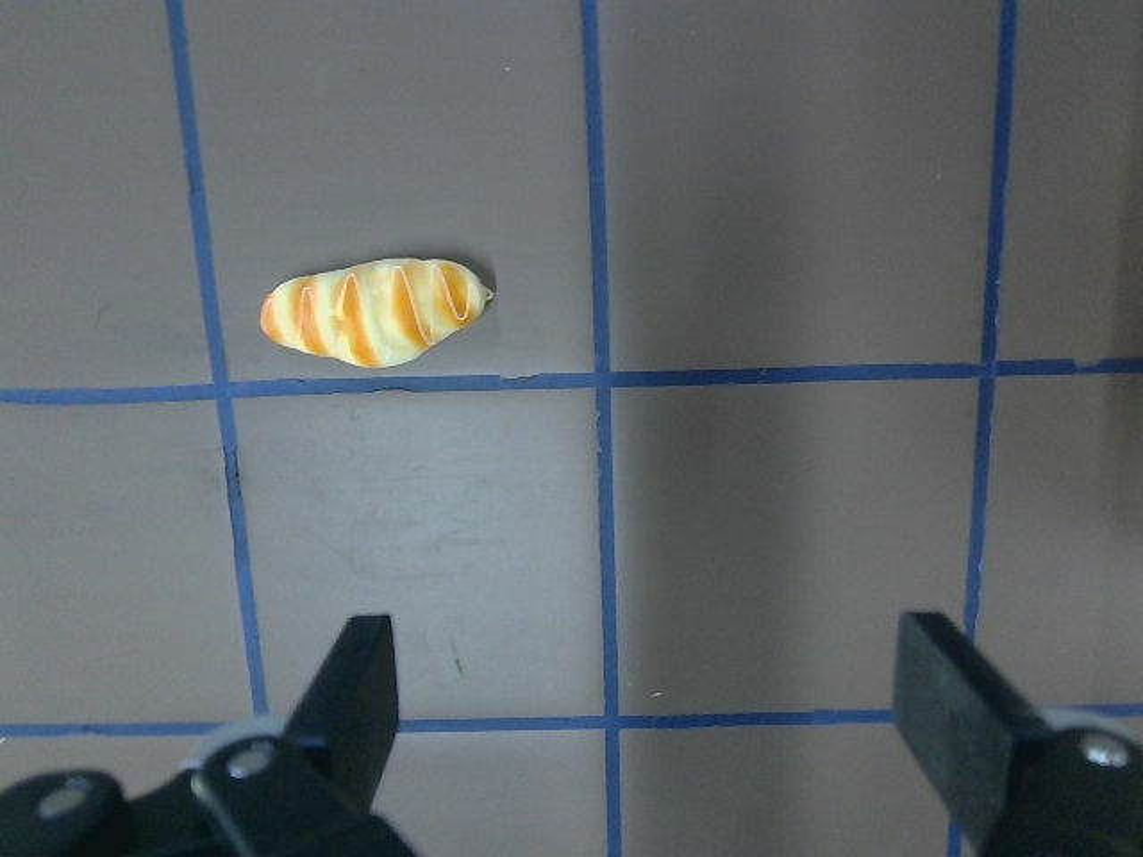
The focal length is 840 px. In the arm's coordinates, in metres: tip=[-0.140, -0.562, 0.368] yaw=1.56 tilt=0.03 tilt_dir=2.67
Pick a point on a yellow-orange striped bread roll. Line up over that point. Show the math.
Yellow-orange striped bread roll: at (370, 316)
Going straight down, the gripper lands at: (610, 382)
Error right in the picture ≈ -0.137 m
Error up in the picture ≈ 0.046 m
Picture right, in the arm's axes = (cos(yaw), sin(yaw)) = (cos(1.56), sin(1.56)) = (0.011, 1.000)
Picture up, in the arm's axes = (-sin(yaw), cos(yaw)) = (-1.000, 0.011)
Move = error right · picture right + error up · picture up = -0.137 · (0.011, 1.000) + 0.046 · (-1.000, 0.011) = (-0.048, -0.136) m
Target = tip + move = (-0.140, -0.562) + (-0.048, -0.136) = (-0.188, -0.698) m
Distance to move = √((-0.048)² + (-0.136)²) = 0.144 m
Lined up already (within 0.02 m)? 0.144 ≥ 0.02, so no
